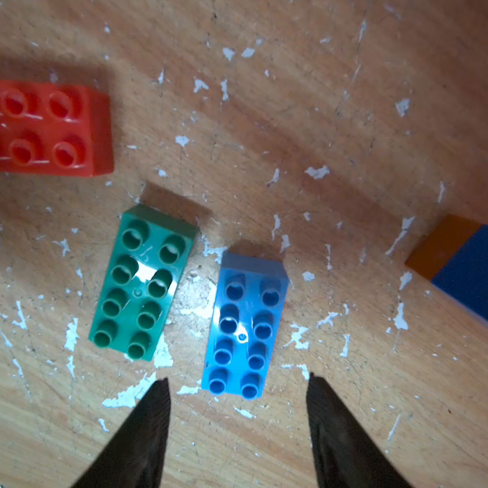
How far is the fingertip position from the red brick at (13, 127) (cm)? Round it. -> I'd put it at 13 cm.
How far must the arm move sideways so the gripper is aligned with the green brick at (139, 284) (cm)? Round it. -> From here, 5 cm to the left.
How far away from the fingertips is the light blue brick at (244, 325) (cm)? Round it. -> Roughly 4 cm.
How much farther forward along the tool axis is the green brick at (139, 284) than the fingertips (cm)? Round it. -> 4 cm along the approach axis.
